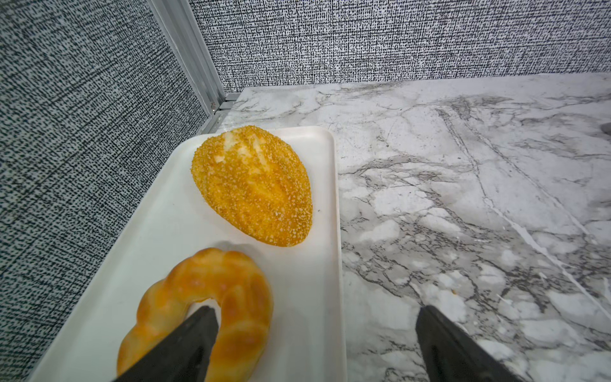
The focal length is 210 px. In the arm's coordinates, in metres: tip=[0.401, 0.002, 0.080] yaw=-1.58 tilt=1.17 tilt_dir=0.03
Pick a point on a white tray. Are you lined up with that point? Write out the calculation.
White tray: at (165, 231)
Going straight down, the gripper lands at: (321, 342)
Offset right in the image: about -0.158 m
Offset up in the image: about 0.092 m
Image right, in the arm's axes = (cos(yaw), sin(yaw)) = (cos(-1.58), sin(-1.58)) = (-0.009, -1.000)
Image up, in the arm's axes = (-sin(yaw), cos(yaw)) = (1.000, -0.009)
Move = offset right * image right + offset up * image up = -0.158 * (-0.009, -1.000) + 0.092 * (1.000, -0.009) = (0.093, 0.157) m
Goal = tip + move = (0.401, 0.002) + (0.093, 0.157) = (0.494, 0.159) m
Distance to move = sqrt(0.093^2 + 0.157^2) = 0.182 m
Lined up (within 0.02 m)? 0.182 >= 0.02, so no
